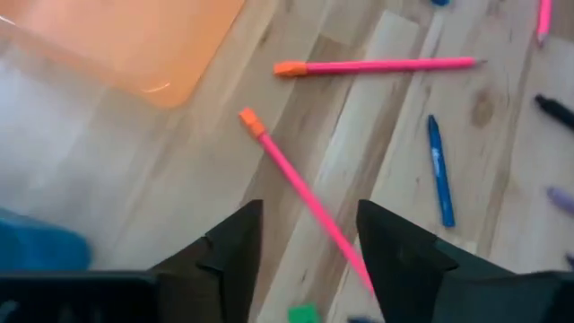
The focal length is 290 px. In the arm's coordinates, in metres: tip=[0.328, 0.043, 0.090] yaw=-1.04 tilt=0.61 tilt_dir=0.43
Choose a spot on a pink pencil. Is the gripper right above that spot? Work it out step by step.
Pink pencil: pixel (288, 68)
Going straight down, the gripper lands at: (294, 227)
Gap right in the image: about -0.005 m
Gap up in the image: about 0.122 m
Image right, in the arm's axes = (cos(yaw), sin(yaw)) = (cos(-1.04), sin(-1.04)) = (0.506, -0.862)
Image up, in the arm's axes = (-sin(yaw), cos(yaw)) = (0.862, 0.506)
Move = gap right * image right + gap up * image up = -0.005 * (0.506, -0.862) + 0.122 * (0.862, 0.506) = (0.103, 0.066) m
Goal = tip + move = (0.328, 0.043) + (0.103, 0.066) = (0.431, 0.109) m
Length of the move = sqrt(0.103^2 + 0.066^2) = 0.122 m
Lined up (within 0.02 m)? 0.122 >= 0.02, so no
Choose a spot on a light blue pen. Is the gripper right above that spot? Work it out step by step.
Light blue pen: pixel (441, 178)
Going straight down, the gripper lands at: (294, 227)
Gap right in the image: about 0.111 m
Gap up in the image: about 0.036 m
Image right, in the arm's axes = (cos(yaw), sin(yaw)) = (cos(-1.04), sin(-1.04)) = (0.506, -0.862)
Image up, in the arm's axes = (-sin(yaw), cos(yaw)) = (0.862, 0.506)
Move = gap right * image right + gap up * image up = 0.111 * (0.506, -0.862) + 0.036 * (0.862, 0.506) = (0.087, -0.077) m
Goal = tip + move = (0.328, 0.043) + (0.087, -0.077) = (0.415, -0.034) m
Length of the move = sqrt(0.087^2 + (-0.077)^2) = 0.116 m
Lined up (within 0.02 m)? 0.116 >= 0.02, so no
